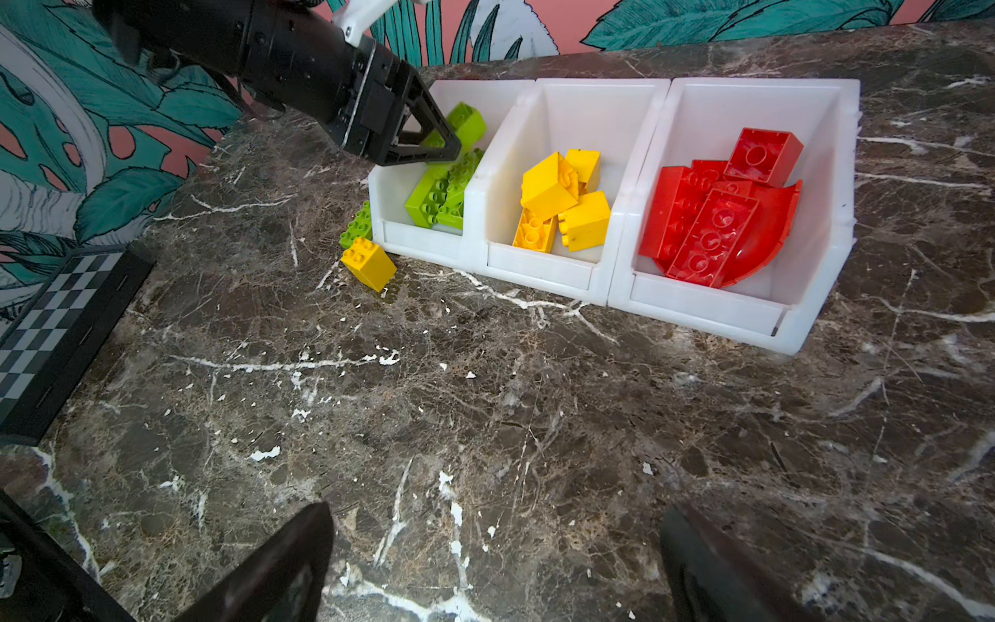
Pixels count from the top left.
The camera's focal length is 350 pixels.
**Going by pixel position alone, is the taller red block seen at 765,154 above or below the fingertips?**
In the shot, the taller red block seen at 765,154 is above the fingertips.

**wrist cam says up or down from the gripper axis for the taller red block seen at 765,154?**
Aiming the end effector at the taller red block seen at 765,154 requires, in the camera image, a move up.

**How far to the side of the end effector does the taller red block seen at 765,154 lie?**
The horizontal offset in the image from the tool tip to the taller red block seen at 765,154 is 19.8 cm right.

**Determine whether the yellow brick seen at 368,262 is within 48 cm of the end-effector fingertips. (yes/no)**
yes

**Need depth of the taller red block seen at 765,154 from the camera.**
Relative to the camera, the taller red block seen at 765,154 sits at a depth of 24.9 cm.

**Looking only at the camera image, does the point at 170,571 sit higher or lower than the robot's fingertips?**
In the camera image, the point at 170,571 appears lower than the robot's fingertips.

